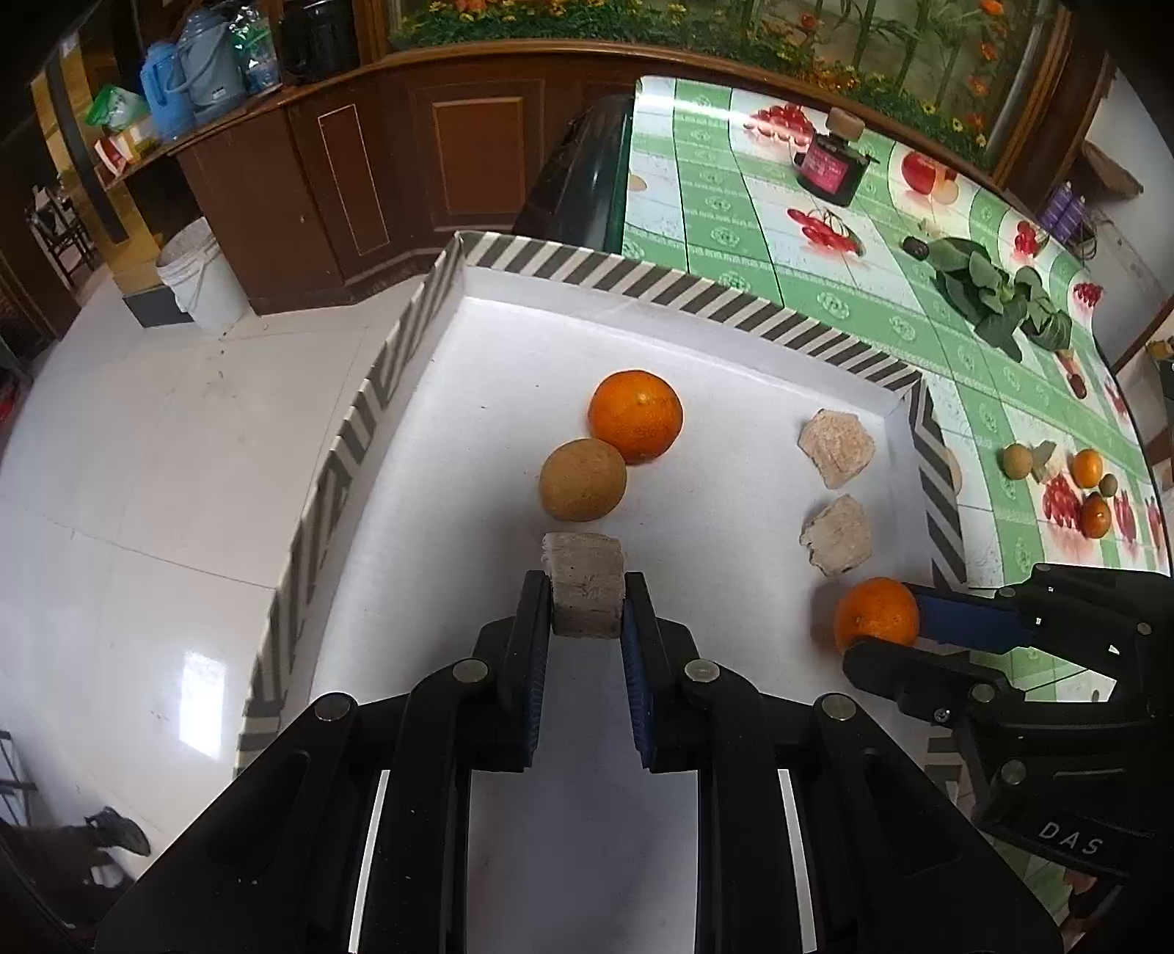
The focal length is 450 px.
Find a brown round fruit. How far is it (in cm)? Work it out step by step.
Pixel: (585, 475)
Endpoints: (539, 479), (626, 479)
Apparent span = 626 − 539 = 87 px
Real span ≈ 2.7 cm
Depth = focal length × real span / apparent span = 450 × 2.7 / 87 = 14.0 cm
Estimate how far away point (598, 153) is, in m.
0.30
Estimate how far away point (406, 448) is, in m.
0.15
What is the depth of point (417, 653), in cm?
12.7
